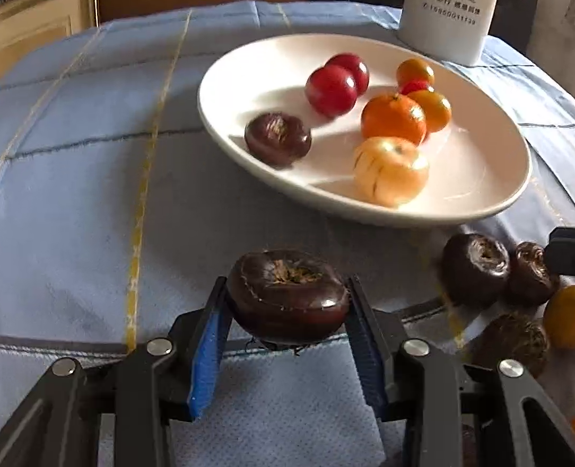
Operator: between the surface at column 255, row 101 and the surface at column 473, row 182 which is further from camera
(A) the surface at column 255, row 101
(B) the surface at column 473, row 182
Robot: A
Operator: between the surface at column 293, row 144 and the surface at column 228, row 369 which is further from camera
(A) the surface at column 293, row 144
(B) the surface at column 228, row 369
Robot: A
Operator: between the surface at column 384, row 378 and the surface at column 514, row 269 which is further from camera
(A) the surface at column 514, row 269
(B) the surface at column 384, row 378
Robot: A
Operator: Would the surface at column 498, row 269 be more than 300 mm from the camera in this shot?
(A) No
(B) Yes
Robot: A
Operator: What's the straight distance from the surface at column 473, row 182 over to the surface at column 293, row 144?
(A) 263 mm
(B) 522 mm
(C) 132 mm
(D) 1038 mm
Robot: C
